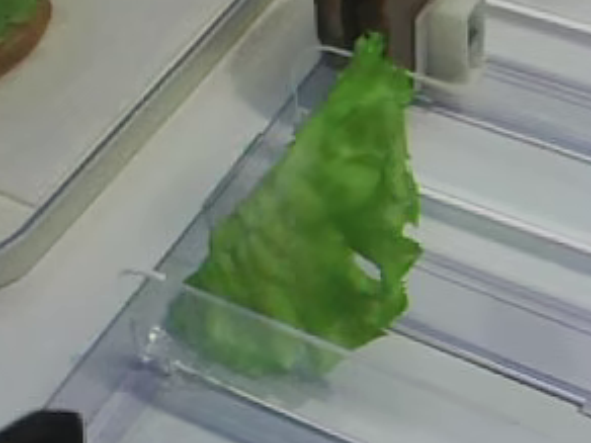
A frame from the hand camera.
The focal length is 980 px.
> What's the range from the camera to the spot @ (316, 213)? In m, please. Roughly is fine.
About 0.29 metres.
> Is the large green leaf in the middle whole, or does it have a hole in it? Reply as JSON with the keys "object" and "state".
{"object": "green leaf", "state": "has a hole"}
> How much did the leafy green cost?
Can't tell from the photo.
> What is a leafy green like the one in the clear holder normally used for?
Eating, such as in salads or sandwiches.
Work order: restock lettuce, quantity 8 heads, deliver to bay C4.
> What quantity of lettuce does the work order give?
8 heads
